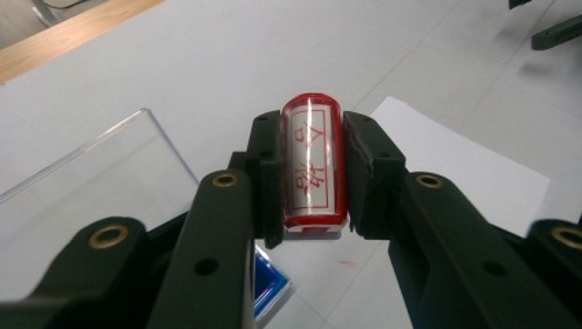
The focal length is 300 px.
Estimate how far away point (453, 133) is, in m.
0.278
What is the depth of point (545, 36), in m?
0.296
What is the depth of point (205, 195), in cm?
7.3
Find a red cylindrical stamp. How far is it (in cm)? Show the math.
Pixel: (313, 173)
Endpoints: (309, 93), (316, 233)
Apparent size = √((316 - 309)² + (233 - 93)²) = 140 px
Real size ≈ 5.0 cm
Depth = focal length · real size / apparent size = 300 · 5.0 / 140 = 10.7 cm
